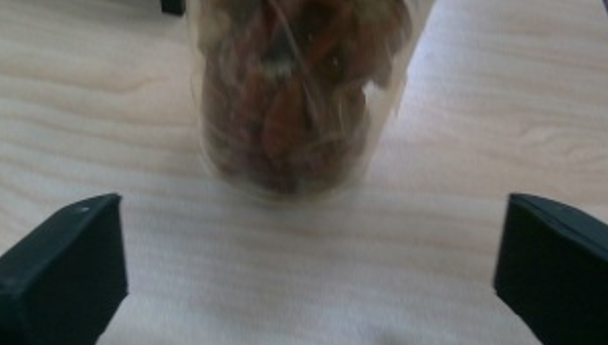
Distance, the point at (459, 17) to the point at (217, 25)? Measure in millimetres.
162 millimeters
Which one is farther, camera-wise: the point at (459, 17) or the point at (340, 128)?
The point at (459, 17)
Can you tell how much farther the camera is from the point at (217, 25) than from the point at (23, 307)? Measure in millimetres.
51 millimeters
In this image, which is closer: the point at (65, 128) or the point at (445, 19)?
The point at (65, 128)
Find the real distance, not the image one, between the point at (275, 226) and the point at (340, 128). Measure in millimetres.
39 millimeters
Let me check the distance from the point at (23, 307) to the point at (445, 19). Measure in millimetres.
221 millimeters
